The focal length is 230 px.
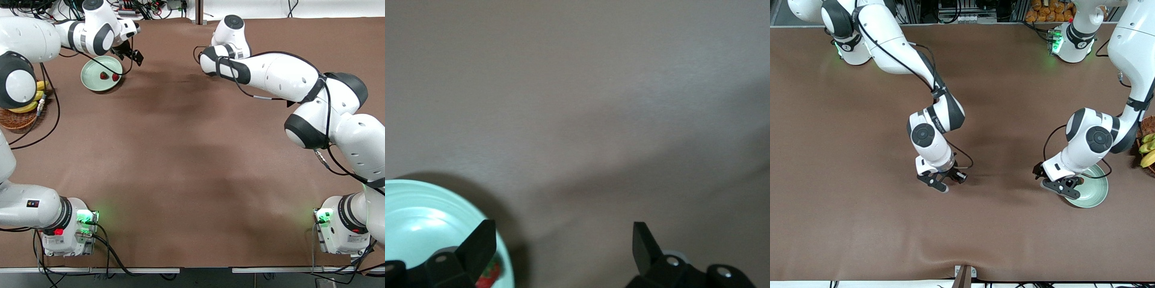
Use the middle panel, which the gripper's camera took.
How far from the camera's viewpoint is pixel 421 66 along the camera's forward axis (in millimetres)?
228

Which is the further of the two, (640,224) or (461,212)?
(461,212)

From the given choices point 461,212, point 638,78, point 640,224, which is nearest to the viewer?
point 640,224

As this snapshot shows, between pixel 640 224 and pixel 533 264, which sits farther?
pixel 533 264

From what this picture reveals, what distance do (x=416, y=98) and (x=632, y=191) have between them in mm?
233

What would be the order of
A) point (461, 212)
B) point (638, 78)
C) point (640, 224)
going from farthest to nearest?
1. point (638, 78)
2. point (461, 212)
3. point (640, 224)

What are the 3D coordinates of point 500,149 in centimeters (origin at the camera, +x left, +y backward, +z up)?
(7.8, -23.0, -0.2)

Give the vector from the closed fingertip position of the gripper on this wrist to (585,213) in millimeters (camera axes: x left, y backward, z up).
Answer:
(-17, -69, -5)

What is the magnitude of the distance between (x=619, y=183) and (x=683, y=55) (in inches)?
5.81

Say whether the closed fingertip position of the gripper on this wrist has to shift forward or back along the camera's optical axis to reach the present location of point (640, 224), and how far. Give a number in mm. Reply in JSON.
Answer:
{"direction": "back", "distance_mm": 20}

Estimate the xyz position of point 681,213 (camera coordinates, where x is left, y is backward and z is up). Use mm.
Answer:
(-104, -237, -68)

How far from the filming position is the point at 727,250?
239 mm

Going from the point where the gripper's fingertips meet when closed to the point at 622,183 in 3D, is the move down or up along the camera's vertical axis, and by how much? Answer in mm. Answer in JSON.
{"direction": "up", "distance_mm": 25}

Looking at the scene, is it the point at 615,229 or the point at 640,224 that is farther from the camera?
the point at 615,229

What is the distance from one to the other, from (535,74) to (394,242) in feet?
0.692

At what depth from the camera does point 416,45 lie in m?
0.228

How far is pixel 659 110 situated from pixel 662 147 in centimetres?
3.8

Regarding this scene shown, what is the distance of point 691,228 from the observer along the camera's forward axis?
0.237 meters

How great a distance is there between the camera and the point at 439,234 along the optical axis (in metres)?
0.220

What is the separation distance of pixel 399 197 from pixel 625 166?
0.706 ft

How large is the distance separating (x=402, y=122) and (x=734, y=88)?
336mm

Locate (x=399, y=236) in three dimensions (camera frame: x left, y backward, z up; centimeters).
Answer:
(17.1, -22.0, -8.6)

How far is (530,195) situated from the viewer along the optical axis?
23.1 cm

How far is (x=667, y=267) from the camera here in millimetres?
101

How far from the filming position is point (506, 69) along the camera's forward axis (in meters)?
0.231

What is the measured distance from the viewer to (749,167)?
0.240 metres

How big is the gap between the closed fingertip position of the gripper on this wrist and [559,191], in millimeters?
71
